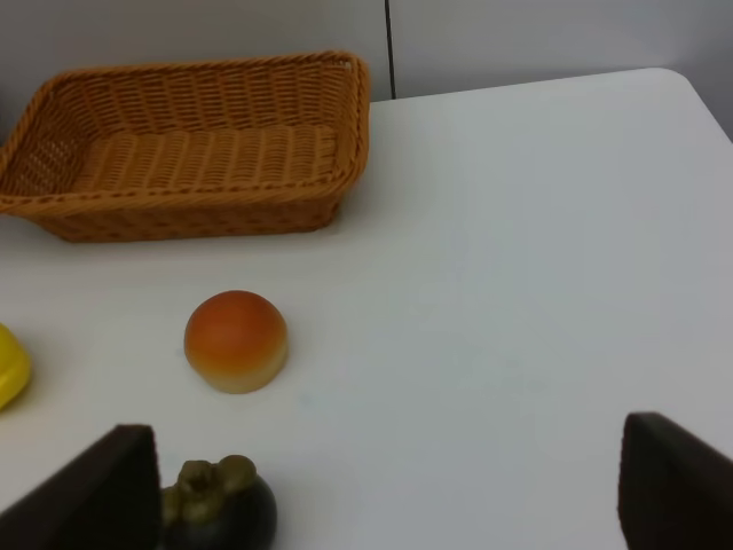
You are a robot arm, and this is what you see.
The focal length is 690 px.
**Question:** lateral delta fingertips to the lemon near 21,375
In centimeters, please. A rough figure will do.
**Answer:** 23 centimeters left

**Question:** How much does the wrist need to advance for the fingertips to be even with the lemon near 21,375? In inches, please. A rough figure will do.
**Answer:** 12 inches

